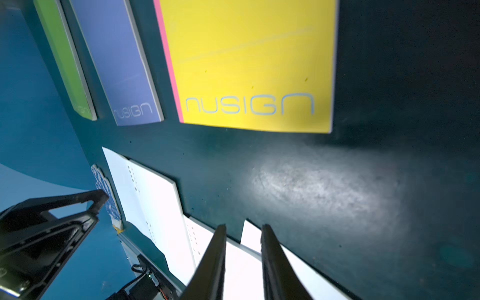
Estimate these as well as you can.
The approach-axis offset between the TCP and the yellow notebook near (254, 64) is 6.3 centimeters.
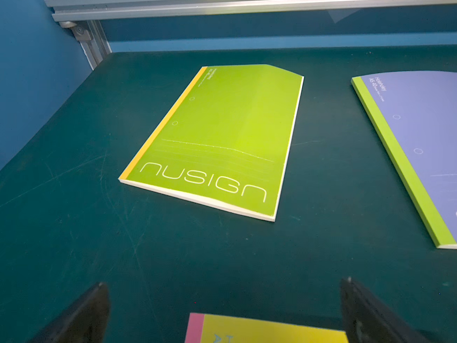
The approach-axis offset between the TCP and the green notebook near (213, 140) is 16.0 centimeters.
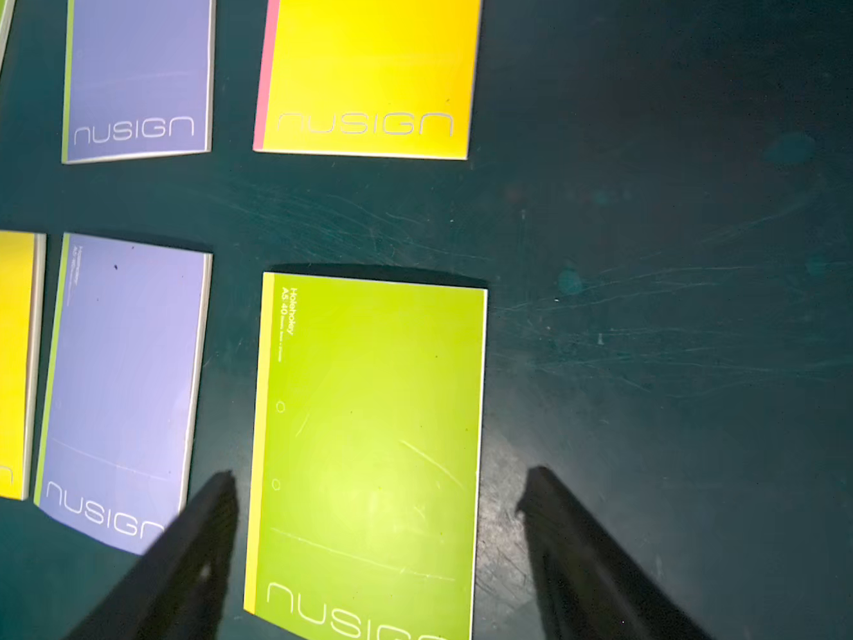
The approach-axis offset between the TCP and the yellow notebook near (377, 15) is 25.5 centimeters.
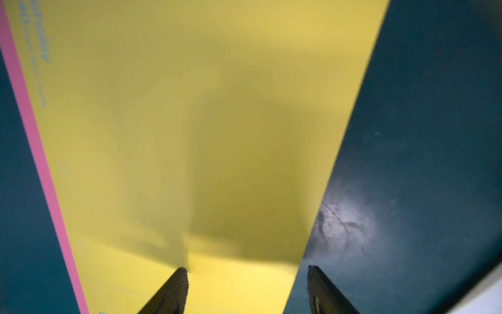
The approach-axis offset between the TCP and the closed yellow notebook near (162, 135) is 2.1 centimeters.
